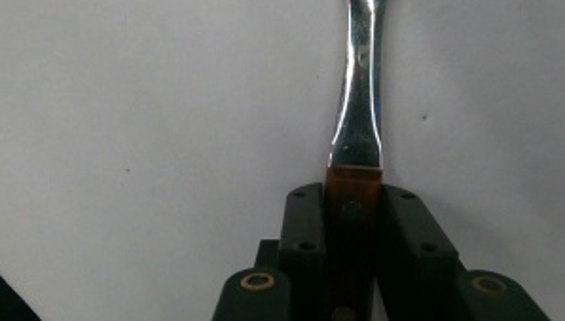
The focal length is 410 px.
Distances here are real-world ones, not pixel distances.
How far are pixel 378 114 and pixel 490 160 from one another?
0.096ft

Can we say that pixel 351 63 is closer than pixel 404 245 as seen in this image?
No

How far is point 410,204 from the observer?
0.287ft

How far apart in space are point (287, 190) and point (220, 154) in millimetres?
19

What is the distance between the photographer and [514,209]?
0.097 metres

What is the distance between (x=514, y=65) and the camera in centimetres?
9.3

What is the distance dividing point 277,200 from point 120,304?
5.4 cm

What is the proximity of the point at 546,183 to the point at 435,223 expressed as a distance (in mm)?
41

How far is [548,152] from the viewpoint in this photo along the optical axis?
3.71 inches

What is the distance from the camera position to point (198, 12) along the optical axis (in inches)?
4.00

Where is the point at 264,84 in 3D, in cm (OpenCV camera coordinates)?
(-0.4, -1.8, 10.2)

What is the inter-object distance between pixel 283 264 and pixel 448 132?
54 mm

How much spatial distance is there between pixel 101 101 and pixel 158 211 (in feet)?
0.102

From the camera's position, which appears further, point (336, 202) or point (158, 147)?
point (158, 147)

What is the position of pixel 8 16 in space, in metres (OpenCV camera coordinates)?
(-0.067, -0.035, 0.108)

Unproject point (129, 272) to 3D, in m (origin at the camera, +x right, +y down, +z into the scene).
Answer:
(-0.042, 0.031, 0.114)

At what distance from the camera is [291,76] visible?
10.0 cm

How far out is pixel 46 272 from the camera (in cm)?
11.7

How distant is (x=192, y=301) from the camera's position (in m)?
0.112

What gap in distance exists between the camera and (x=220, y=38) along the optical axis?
0.102 meters
